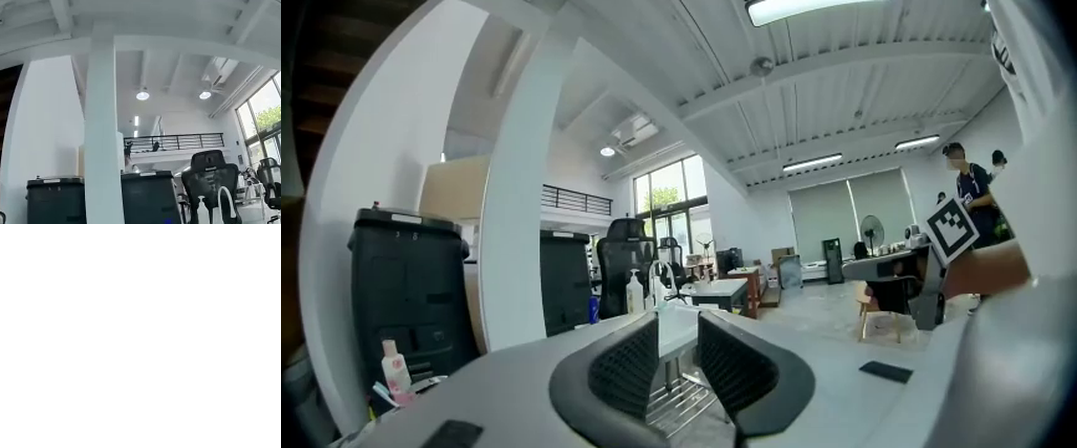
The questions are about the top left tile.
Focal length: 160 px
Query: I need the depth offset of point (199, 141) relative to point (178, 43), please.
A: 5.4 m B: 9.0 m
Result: A
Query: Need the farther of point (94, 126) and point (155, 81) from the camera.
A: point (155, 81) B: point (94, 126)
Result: A
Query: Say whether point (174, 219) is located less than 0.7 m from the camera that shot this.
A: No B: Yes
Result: A
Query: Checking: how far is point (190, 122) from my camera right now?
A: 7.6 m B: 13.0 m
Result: A
